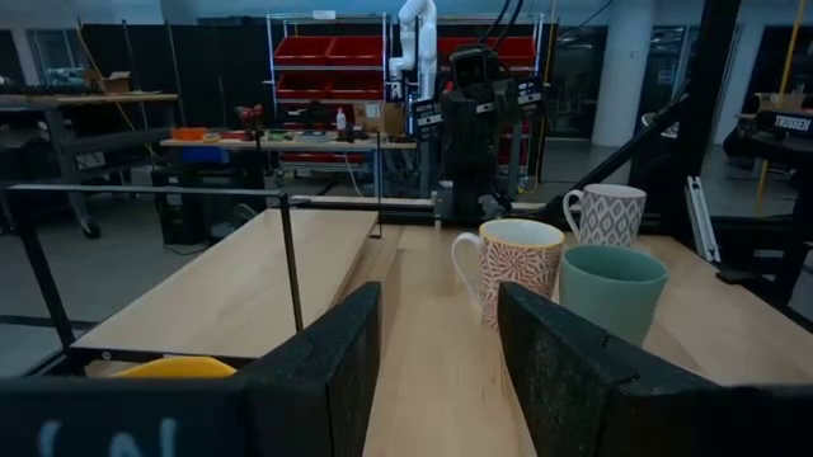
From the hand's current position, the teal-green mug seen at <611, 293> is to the right.
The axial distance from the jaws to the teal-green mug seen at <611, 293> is 205mm.
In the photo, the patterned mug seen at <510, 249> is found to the right of the gripper.
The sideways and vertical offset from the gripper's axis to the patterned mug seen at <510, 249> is 85mm to the right and 95mm down.
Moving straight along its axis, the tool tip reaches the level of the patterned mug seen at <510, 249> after 272mm.
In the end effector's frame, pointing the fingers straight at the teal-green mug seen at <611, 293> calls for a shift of 156mm to the right and 107mm down.
